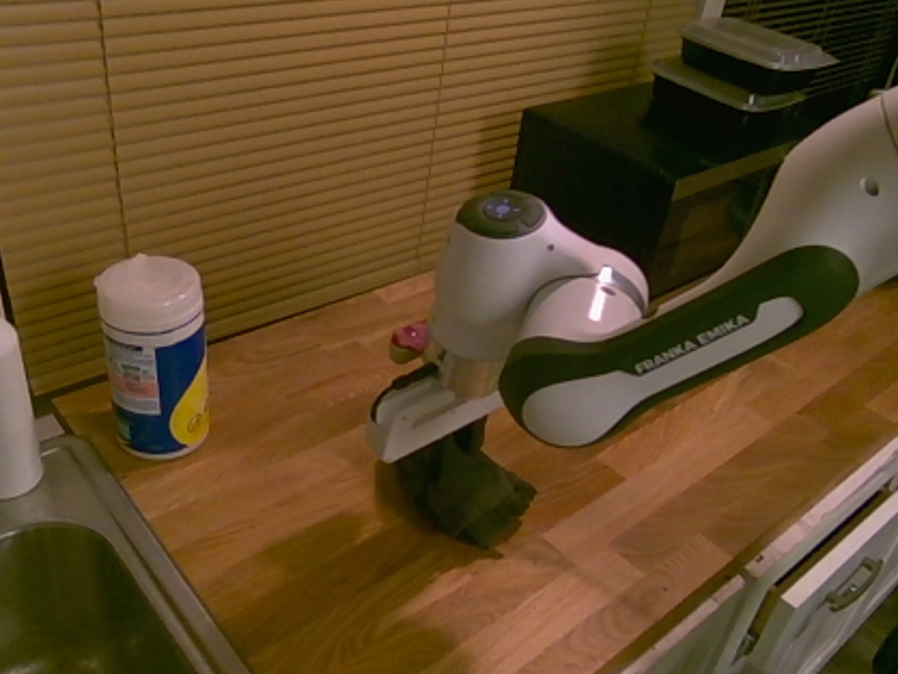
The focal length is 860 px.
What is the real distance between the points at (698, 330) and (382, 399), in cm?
29.2
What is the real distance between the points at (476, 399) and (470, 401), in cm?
0.8
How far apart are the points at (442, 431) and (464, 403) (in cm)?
3.6
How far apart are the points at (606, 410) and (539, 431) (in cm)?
5.5
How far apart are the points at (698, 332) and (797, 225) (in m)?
0.09
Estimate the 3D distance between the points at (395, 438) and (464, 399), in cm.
7.9
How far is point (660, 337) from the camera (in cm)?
58.1
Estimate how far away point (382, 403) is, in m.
0.76
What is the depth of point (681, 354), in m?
0.58
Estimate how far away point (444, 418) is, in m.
0.81
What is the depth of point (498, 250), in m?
0.67
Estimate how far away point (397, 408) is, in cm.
76.9
